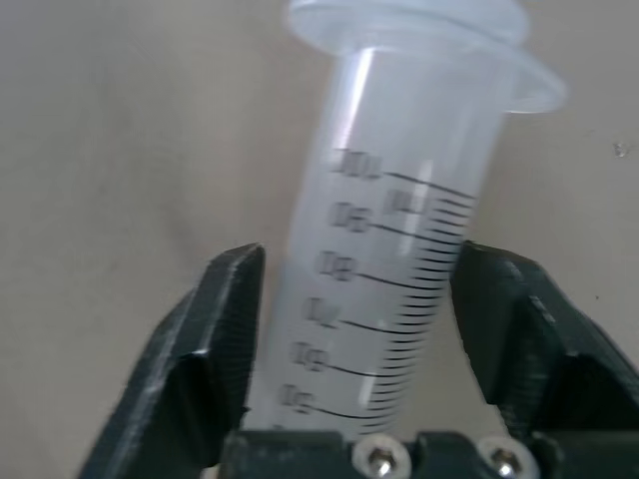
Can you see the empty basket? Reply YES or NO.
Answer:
NO
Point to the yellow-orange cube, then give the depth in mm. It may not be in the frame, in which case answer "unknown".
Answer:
unknown
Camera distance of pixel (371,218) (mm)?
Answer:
about 80 mm
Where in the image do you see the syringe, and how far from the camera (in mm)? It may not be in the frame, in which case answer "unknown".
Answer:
(400,268), 81 mm
